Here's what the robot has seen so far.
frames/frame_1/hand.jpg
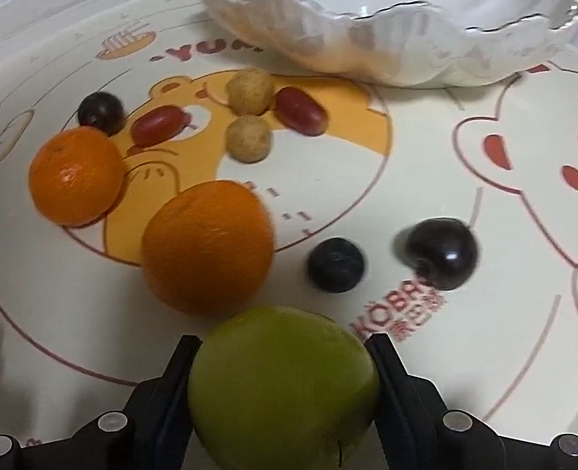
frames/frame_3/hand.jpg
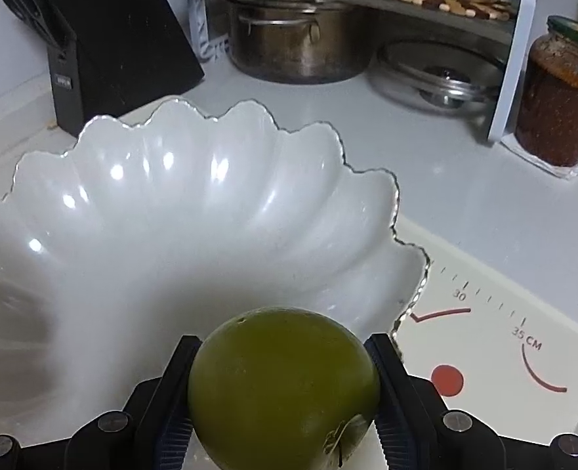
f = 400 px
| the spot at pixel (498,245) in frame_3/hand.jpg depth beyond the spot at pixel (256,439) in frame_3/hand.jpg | 21.1cm. |
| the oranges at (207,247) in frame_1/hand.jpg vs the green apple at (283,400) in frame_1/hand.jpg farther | The oranges. |
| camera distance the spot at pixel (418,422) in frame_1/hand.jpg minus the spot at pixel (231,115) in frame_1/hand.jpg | -14.3cm. |
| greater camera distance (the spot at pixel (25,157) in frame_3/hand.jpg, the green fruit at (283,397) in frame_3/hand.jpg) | The spot at pixel (25,157) in frame_3/hand.jpg. |
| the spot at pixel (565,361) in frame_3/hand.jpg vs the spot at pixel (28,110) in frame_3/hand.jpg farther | The spot at pixel (28,110) in frame_3/hand.jpg. |
